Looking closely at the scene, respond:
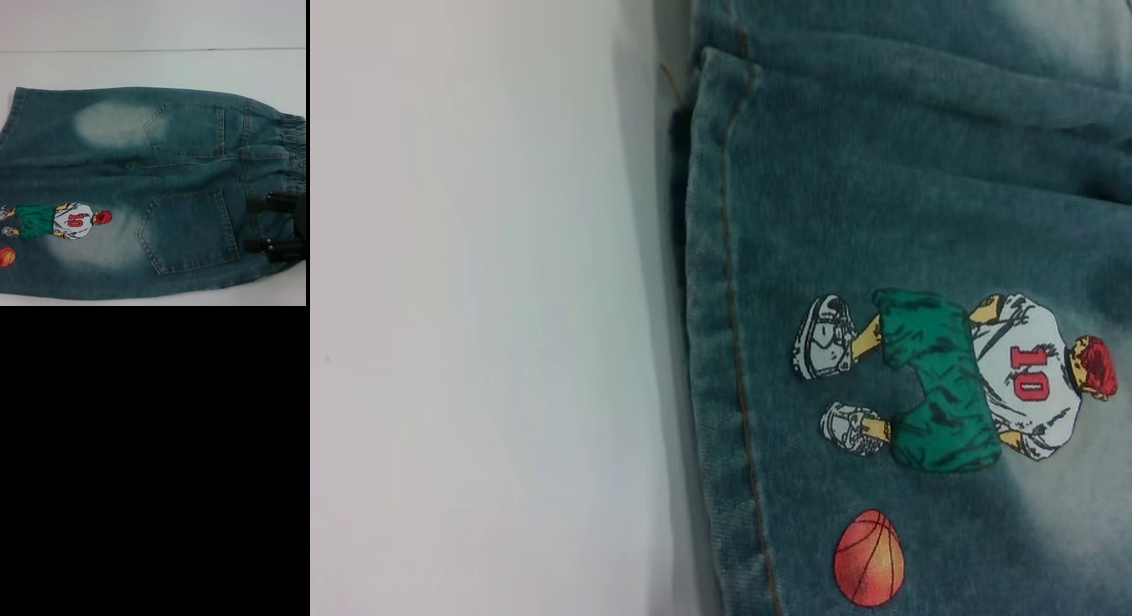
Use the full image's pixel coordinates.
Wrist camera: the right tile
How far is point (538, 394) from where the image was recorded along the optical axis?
180 mm

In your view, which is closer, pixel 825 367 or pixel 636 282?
pixel 636 282

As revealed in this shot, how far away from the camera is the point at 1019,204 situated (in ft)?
0.88

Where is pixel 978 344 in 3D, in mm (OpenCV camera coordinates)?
(91, 11, 270)

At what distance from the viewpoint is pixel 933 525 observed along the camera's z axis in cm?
24.5

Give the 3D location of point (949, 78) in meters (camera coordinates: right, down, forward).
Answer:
(0.073, -0.072, 0.243)

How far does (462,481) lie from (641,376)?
0.05 meters

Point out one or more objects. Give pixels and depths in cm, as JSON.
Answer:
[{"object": "hem", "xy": [721, 323], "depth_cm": 20.8}]

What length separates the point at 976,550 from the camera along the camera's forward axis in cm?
25.4

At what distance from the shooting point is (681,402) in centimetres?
20.2

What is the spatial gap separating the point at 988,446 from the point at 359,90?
0.20m

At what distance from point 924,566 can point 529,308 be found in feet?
0.48

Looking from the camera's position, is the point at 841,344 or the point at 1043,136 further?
the point at 1043,136

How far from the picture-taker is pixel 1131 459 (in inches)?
12.32

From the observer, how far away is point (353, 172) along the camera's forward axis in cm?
16.3

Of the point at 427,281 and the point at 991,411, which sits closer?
the point at 427,281

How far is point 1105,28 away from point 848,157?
0.602 feet

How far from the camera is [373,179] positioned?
0.17 metres
